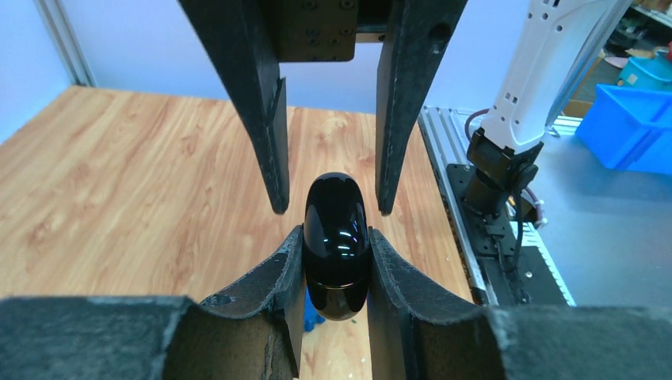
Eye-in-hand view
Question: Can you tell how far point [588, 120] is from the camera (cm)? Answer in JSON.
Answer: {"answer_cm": 72.5}

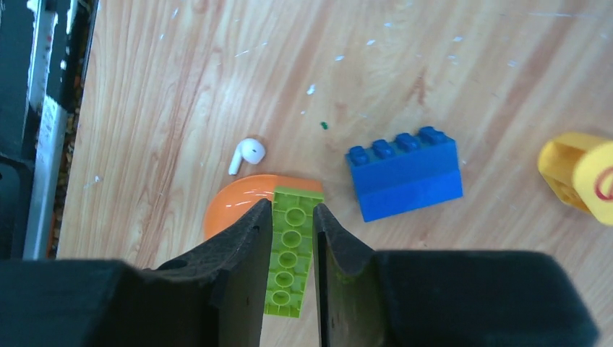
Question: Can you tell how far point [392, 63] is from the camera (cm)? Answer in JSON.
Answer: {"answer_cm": 19.7}

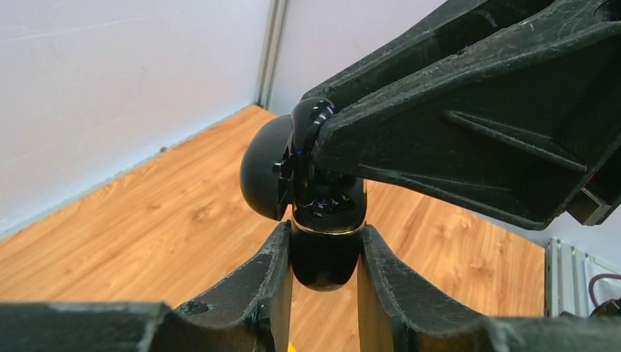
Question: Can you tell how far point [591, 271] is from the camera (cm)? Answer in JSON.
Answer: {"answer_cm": 74.1}

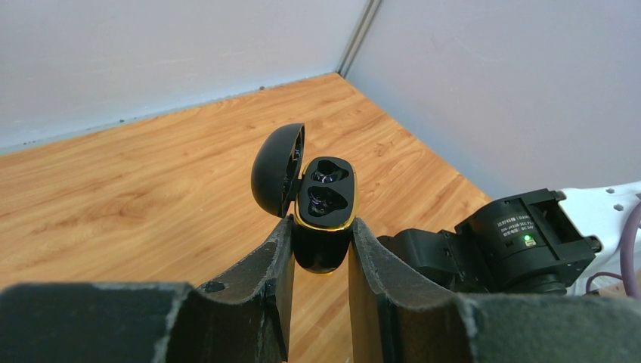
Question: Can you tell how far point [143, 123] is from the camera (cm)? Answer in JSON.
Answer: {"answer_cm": 54.3}

